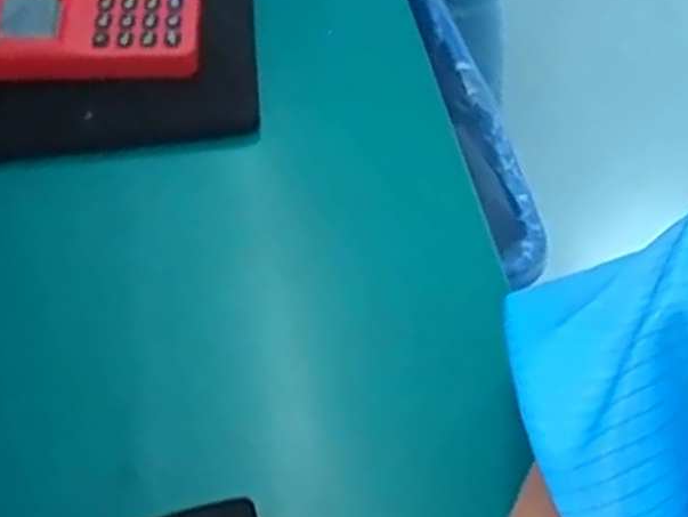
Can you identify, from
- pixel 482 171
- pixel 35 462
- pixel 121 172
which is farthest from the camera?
pixel 482 171

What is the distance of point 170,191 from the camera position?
0.464 metres

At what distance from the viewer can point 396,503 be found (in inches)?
18.88

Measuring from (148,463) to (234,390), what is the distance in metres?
0.057

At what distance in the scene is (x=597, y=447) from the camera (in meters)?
0.235

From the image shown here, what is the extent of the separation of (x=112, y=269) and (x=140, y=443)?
86mm

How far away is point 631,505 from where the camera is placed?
0.233m

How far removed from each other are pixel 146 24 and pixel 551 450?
29.1 centimetres

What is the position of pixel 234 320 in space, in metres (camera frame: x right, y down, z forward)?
(-0.057, 0.032, 0.473)

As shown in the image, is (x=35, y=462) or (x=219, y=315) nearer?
(x=35, y=462)

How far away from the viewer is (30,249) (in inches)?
17.09

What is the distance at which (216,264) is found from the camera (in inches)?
18.64

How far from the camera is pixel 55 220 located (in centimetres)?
44.1

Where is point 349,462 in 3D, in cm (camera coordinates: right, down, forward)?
(0.3, 10.7, 48.0)

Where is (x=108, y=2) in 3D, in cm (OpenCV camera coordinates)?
(-11.5, -12.5, 44.3)

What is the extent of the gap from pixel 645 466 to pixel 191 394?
271 millimetres

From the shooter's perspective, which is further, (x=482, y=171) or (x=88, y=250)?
(x=482, y=171)

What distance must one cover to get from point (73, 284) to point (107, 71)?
0.339 ft

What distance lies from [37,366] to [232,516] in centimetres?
15.7

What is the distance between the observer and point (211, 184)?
18.64 inches

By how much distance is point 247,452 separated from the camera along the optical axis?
1.512ft

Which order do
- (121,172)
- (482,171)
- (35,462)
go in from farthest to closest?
(482,171)
(121,172)
(35,462)
